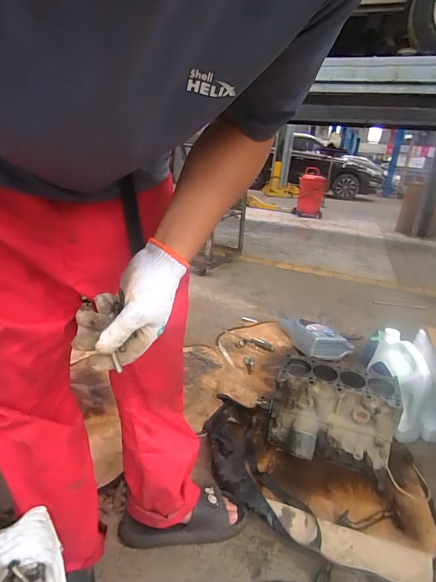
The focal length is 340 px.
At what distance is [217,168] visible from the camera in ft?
1.395

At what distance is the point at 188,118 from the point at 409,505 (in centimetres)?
101.2

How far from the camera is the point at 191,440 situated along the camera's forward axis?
733 mm

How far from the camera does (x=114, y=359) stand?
397 mm

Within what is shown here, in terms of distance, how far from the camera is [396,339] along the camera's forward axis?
45.54 inches

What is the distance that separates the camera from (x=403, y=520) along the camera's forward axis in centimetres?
82.2

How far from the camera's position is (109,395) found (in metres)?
1.129

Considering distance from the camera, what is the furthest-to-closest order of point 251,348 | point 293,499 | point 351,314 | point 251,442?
point 351,314 > point 251,348 > point 251,442 > point 293,499

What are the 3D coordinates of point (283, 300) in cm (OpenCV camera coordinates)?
(40.0, 5.5, 204.7)

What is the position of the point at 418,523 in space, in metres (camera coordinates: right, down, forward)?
(0.476, 0.552, 0.801)

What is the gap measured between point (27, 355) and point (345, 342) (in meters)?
1.297

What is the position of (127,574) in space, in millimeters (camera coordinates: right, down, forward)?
(-184, 577, 685)

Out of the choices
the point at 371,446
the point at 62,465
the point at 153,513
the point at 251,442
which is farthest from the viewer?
the point at 251,442

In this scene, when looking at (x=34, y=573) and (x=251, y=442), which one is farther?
(x=251, y=442)

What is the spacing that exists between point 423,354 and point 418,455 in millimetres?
309

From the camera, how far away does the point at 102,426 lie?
103.7 cm

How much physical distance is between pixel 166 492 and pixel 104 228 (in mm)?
538

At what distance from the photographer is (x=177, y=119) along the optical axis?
1.000 feet

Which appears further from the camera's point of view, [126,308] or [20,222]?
[20,222]

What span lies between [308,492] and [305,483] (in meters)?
0.027

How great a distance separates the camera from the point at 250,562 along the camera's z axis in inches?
28.29

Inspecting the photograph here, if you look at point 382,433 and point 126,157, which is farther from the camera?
point 382,433

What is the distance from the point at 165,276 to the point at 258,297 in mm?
1679
